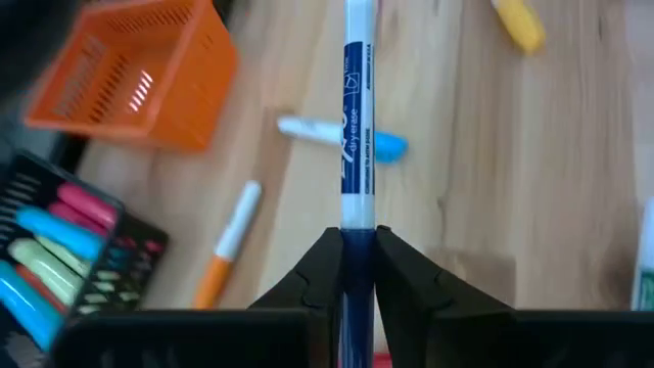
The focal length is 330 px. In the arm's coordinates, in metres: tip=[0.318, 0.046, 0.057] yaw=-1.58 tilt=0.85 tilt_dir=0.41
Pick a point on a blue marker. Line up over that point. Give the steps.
Blue marker: pixel (358, 143)
Going straight down, the gripper lands at: (359, 244)
Offset right in the image ≈ 0.008 m
Offset up in the image ≈ 0.027 m
Image right, in the arm's axes = (cos(yaw), sin(yaw)) = (cos(-1.58), sin(-1.58)) = (-0.009, -1.000)
Image up, in the arm's axes = (-sin(yaw), cos(yaw)) = (1.000, -0.009)
Move = offset right · image right + offset up · image up = 0.008 · (-0.009, -1.000) + 0.027 · (1.000, -0.009) = (0.027, -0.008) m
New position = tip + move = (0.318, 0.046) + (0.027, -0.008) = (0.345, 0.038) m
Length of the move = √(0.027² + (-0.008)²) = 0.028 m
Lined up before moving (within 0.02 m)? 0.028 ≥ 0.02, so no
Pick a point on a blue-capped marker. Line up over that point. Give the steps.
Blue-capped marker: pixel (305, 128)
Going straight down, the gripper lands at: (359, 244)
Offset right in the image ≈ -0.052 m
Offset up in the image ≈ 0.090 m
Image right, in the arm's axes = (cos(yaw), sin(yaw)) = (cos(-1.58), sin(-1.58)) = (-0.009, -1.000)
Image up, in the arm's axes = (-sin(yaw), cos(yaw)) = (1.000, -0.009)
Move = offset right · image right + offset up · image up = -0.052 · (-0.009, -1.000) + 0.090 · (1.000, -0.009) = (0.090, 0.051) m
New position = tip + move = (0.318, 0.046) + (0.090, 0.051) = (0.408, 0.097) m
Length of the move = √(0.090² + 0.051²) = 0.103 m
Lined up before moving (within 0.02 m)? 0.103 ≥ 0.02, so no
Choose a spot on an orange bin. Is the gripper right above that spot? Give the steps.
Orange bin: pixel (137, 81)
Going straight down, the gripper lands at: (359, 244)
Offset right in the image ≈ -0.231 m
Offset up in the image ≈ 0.188 m
Image right, in the arm's axes = (cos(yaw), sin(yaw)) = (cos(-1.58), sin(-1.58)) = (-0.009, -1.000)
Image up, in the arm's axes = (-sin(yaw), cos(yaw)) = (1.000, -0.009)
Move = offset right · image right + offset up · image up = -0.231 · (-0.009, -1.000) + 0.188 · (1.000, -0.009) = (0.190, 0.229) m
New position = tip + move = (0.318, 0.046) + (0.190, 0.229) = (0.508, 0.275) m
Length of the move = √(0.190² + 0.229²) = 0.298 m
Lined up (within 0.02 m)? 0.298 ≥ 0.02, so no
